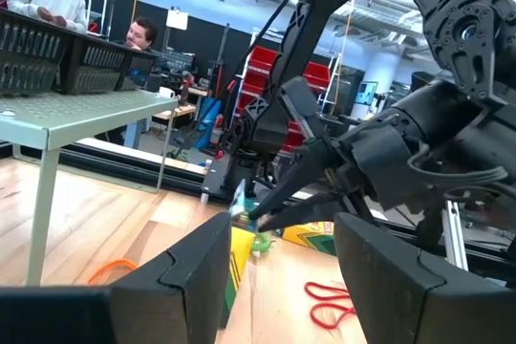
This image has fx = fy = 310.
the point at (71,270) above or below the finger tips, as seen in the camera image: Below.
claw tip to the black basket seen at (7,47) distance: 8.0 inches.
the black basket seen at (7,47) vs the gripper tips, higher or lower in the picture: Higher.
